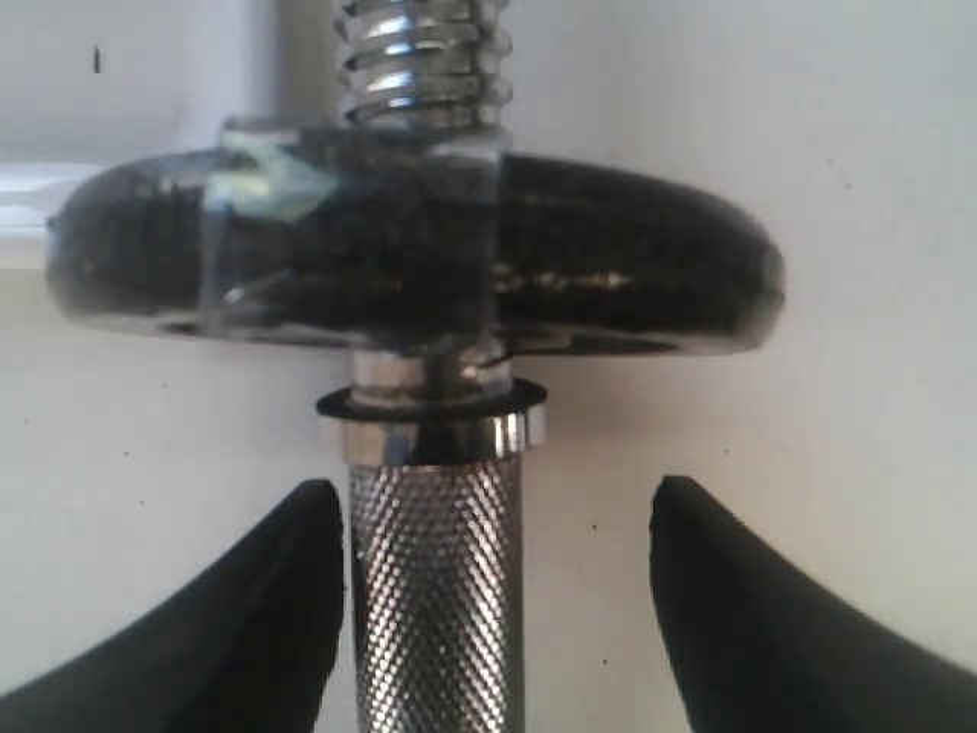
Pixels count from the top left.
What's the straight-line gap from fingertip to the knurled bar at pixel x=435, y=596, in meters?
0.023
